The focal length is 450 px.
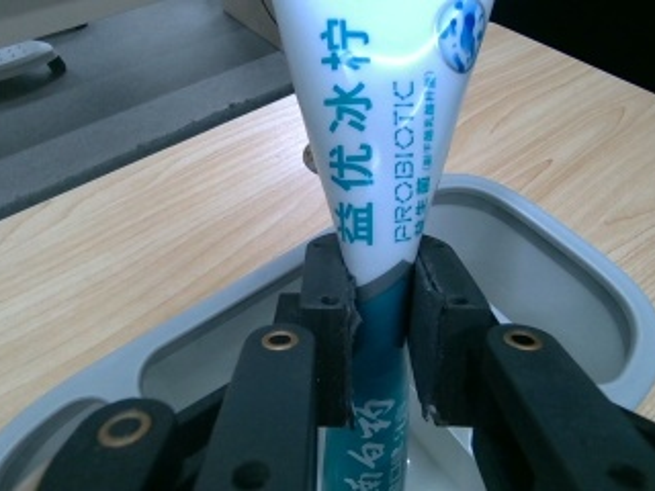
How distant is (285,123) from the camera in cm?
33.9

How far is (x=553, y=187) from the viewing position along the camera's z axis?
290 millimetres

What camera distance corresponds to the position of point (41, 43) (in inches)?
56.71

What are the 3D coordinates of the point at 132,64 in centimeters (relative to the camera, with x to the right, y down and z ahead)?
(-67.9, -63.0, 154.1)

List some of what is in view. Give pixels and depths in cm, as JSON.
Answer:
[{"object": "light grey cup", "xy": [551, 266], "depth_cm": 12.5}]

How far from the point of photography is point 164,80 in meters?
1.469

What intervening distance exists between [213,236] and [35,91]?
1553 mm

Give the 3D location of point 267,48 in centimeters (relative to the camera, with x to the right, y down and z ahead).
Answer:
(-21.7, -71.1, 159.7)

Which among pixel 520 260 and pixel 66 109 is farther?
pixel 66 109

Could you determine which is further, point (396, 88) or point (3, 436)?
point (3, 436)

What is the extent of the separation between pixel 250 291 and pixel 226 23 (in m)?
1.869

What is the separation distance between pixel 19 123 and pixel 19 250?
135.5cm

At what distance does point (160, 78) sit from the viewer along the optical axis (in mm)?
1475

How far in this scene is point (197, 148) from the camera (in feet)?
1.054

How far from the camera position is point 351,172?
7.1cm

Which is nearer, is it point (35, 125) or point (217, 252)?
point (217, 252)

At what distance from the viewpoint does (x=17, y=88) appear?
1.454 metres

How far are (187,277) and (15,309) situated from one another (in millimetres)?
93
